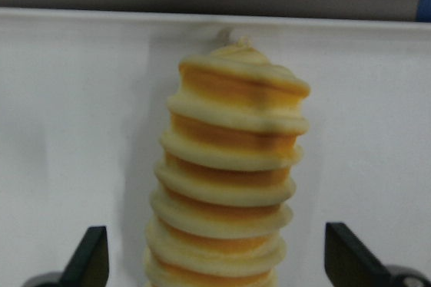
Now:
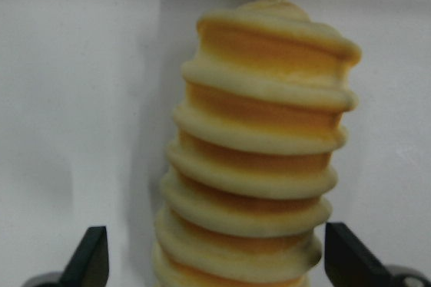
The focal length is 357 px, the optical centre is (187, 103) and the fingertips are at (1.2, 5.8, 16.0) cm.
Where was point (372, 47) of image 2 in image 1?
[323, 80]
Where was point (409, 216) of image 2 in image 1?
[362, 218]
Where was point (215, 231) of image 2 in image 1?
[196, 233]
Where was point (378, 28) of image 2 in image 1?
[327, 65]
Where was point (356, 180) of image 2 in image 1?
[315, 189]
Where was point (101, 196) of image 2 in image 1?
[98, 208]
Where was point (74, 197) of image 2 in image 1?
[74, 210]
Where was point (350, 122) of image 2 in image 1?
[307, 141]
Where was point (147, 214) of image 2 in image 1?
[138, 223]
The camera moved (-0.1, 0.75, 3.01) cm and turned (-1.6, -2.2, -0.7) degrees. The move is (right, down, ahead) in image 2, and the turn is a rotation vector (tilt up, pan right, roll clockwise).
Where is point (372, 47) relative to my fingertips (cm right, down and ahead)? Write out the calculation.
In image 1: (323, 80)
Lens distortion: small
Without the rotation = (323, 80) rotated by (1.6, 2.2, 0.7) degrees = (340, 71)
Disparity in x = 340 − 372 = -32 px
Pixels from centre = 340 − 187 = 153 px
Depth = (focal length × move right − pixels from centre × move ahead) ÷ disparity = (357 × (-0.1) − 153 × 3.01) ÷ (-32) = (-35.7 − 460.53) ÷ (-32) = -496.23 ÷ (-32) = 15.5 cm
Right of the camera = (x − centre x) × depth ÷ focal length = (372 − 187) × 15.5 ÷ 357 = 8.0 cm
Down from the camera = (y − centre y) × depth ÷ focal length = (47 − 103) × 15.5 ÷ 357 = -2.4 cm
Offset = (right, down, depth) − fingertips = (8.0, -2.4, 15.5) − (1.2, 5.8, 16.0) = (6.8, -8.2, -0.5) cm
If I closed now, would that point be between the fingertips? no
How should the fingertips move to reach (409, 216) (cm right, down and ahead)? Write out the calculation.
In image 1: (362, 218)
Lens distortion: small
Without the rotation = (362, 218) rotated by (1.6, 2.2, 0.7) degrees = (376, 211)
Disparity in x = 376 − 409 = -33 px
Pixels from centre = 376 − 187 = 189 px
Depth = (focal length × move right − pixels from centre × move ahead) ÷ disparity = (357 × (-0.1) − 189 × 3.01) ÷ (-33) = (-35.7 − 568.89) ÷ (-33) = -604.59 ÷ (-33) = 18.3 cm
Right of the camera = (x − centre x) × depth ÷ focal length = (409 − 187) × 18.3 ÷ 357 = 11.4 cm
Down from the camera = (y − centre y) × depth ÷ focal length = (216 − 103) × 18.3 ÷ 357 = 5.8 cm
Offset = (right, down, depth) − fingertips = (11.4, 5.8, 18.3) − (1.2, 5.8, 16.0) = (10.2, 0.0, 2.3) cm
If I closed now, would that point be between the fingertips? no
